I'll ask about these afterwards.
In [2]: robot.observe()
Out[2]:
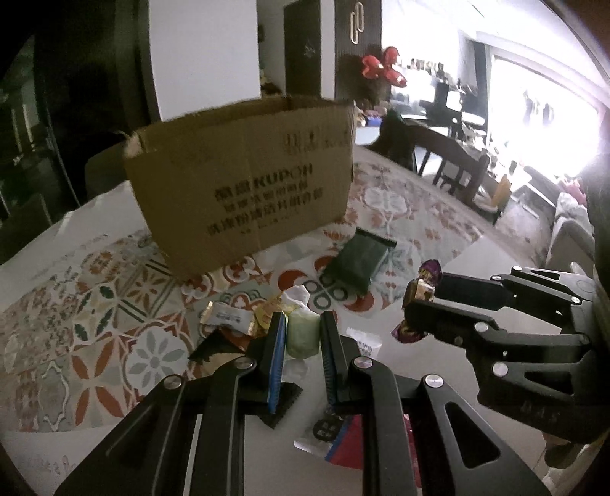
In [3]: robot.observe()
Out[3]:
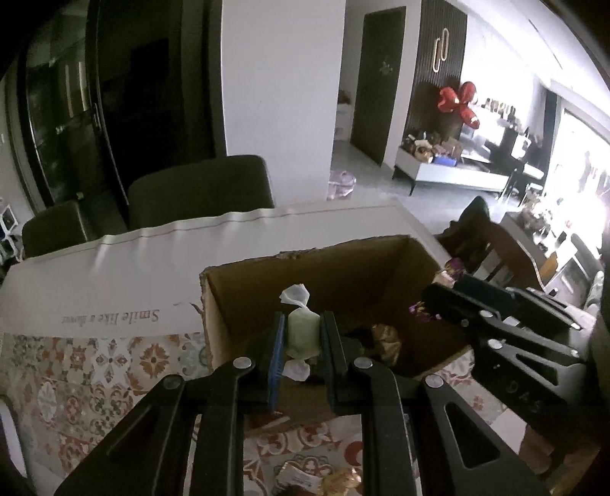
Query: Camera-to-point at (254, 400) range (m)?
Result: approximately 0.065 m
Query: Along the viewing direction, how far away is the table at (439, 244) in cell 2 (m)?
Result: approximately 0.274 m
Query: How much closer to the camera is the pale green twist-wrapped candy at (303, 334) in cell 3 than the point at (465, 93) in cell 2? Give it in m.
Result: 2.243 m
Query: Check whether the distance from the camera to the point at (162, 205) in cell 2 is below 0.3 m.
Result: yes
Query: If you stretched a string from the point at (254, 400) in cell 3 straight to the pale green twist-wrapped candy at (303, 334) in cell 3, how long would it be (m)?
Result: approximately 0.058 m
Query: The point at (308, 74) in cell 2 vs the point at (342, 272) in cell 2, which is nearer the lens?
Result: the point at (342, 272) in cell 2
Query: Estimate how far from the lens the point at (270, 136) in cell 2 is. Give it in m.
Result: approximately 0.180 m
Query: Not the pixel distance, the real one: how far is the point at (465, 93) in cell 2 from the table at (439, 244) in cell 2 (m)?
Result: approximately 4.186 m
